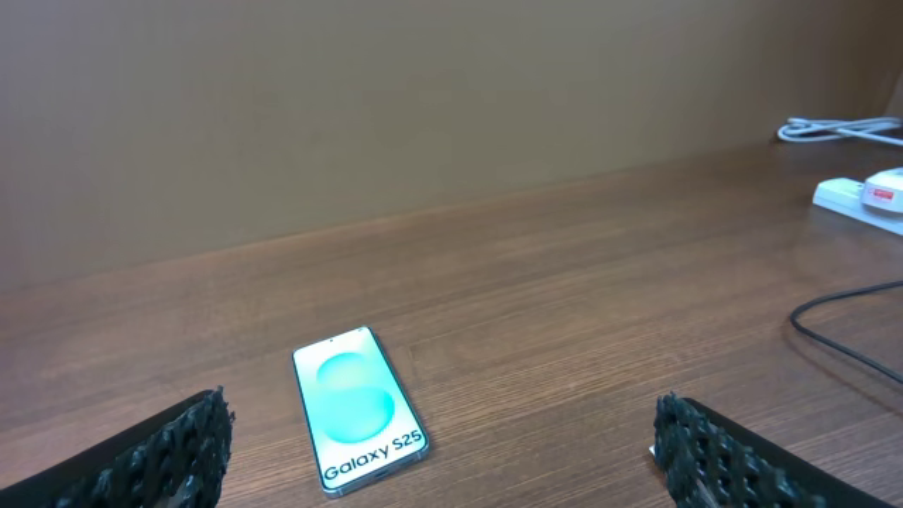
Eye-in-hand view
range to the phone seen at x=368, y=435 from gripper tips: 0.228 meters
